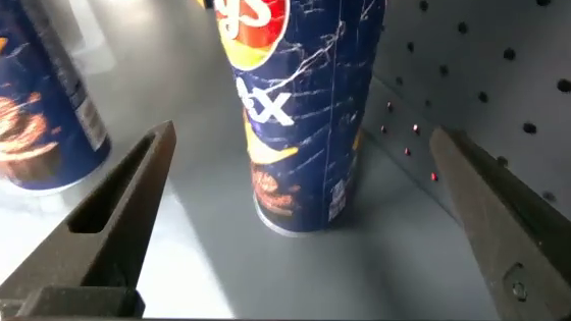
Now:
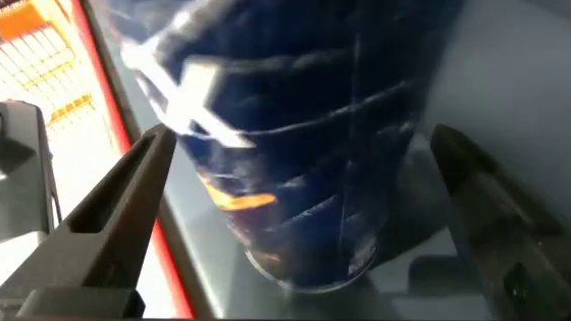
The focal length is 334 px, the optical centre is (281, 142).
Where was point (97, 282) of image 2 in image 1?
on the gripper
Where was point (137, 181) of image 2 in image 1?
on the gripper
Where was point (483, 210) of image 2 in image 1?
on the gripper
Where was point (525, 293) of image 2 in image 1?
on the gripper
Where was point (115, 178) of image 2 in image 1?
on the gripper
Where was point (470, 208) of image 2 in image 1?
on the gripper
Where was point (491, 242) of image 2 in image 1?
on the gripper
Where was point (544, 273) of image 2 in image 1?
on the gripper
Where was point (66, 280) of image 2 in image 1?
on the gripper
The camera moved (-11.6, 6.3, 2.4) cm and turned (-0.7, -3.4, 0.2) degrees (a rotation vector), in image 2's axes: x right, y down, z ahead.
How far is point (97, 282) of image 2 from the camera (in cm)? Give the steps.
Same point in image 1: it moves with the camera, so can't triangulate
Estimated depth ~ 6.9 cm
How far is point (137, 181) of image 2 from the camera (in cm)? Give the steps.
Same point in image 1: it moves with the camera, so can't triangulate
Estimated depth ~ 9.0 cm
